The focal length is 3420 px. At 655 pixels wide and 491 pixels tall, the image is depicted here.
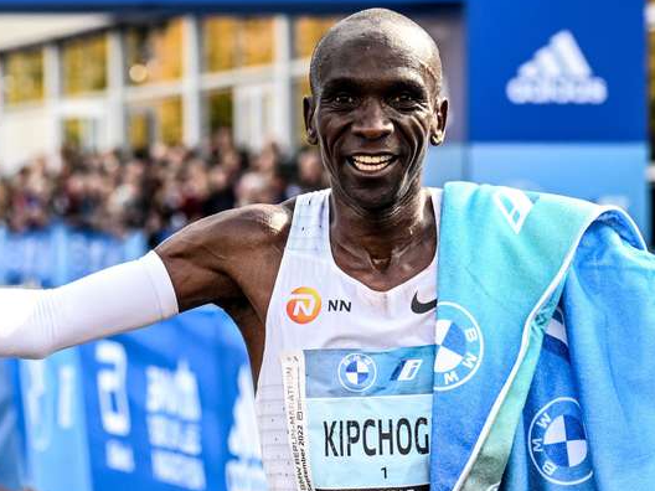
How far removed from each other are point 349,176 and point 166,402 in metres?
8.10

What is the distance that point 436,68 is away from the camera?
6.03 m

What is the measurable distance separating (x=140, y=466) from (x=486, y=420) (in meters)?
8.55

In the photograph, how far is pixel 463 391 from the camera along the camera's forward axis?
19.1 ft

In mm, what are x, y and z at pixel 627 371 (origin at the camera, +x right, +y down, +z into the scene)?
(520, 219, 5946)

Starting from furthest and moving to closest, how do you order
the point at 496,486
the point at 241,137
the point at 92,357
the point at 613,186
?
the point at 241,137
the point at 613,186
the point at 92,357
the point at 496,486

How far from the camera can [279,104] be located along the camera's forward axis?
48.3m

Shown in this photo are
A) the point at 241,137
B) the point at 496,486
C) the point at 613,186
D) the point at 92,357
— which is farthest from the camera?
the point at 241,137

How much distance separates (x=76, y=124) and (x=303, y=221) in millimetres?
60511

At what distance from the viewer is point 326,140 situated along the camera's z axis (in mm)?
5895

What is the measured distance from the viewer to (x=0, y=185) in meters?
42.6

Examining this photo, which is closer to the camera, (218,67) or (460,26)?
(460,26)

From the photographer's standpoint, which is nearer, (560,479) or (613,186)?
(560,479)

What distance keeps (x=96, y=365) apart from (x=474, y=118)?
12.4 meters

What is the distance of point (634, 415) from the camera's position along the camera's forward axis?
5919 millimetres

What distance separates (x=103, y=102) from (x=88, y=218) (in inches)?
1013

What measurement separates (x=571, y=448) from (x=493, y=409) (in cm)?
20

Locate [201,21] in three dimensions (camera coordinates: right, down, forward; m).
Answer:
(-1.98, -3.53, 53.95)

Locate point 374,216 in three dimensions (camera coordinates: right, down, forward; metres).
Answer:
(0.08, -0.05, 6.01)

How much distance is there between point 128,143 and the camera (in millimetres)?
60919

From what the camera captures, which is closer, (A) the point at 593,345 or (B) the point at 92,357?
(A) the point at 593,345

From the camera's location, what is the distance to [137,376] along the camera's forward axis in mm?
14327

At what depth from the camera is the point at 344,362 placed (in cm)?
603
